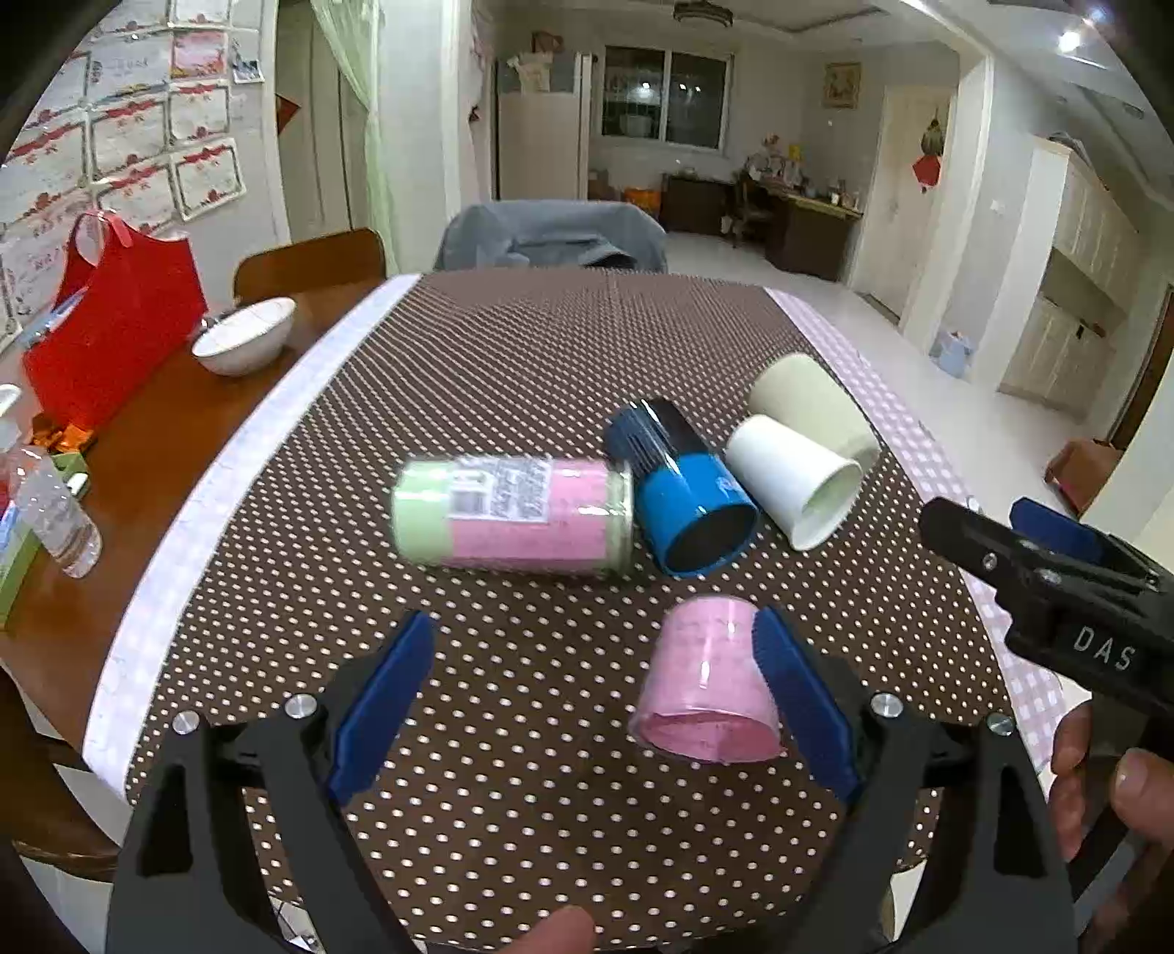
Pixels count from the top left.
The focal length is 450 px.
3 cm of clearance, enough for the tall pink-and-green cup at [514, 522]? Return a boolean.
False
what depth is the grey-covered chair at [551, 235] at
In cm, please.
Depth: 87.7 cm.
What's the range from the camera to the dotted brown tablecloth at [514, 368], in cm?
45.9 cm from the camera.
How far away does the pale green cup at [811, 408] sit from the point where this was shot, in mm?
About 320 mm.
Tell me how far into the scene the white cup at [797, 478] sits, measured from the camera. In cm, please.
The depth is 26.9 cm.
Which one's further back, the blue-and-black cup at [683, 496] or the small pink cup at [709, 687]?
Probably the blue-and-black cup.
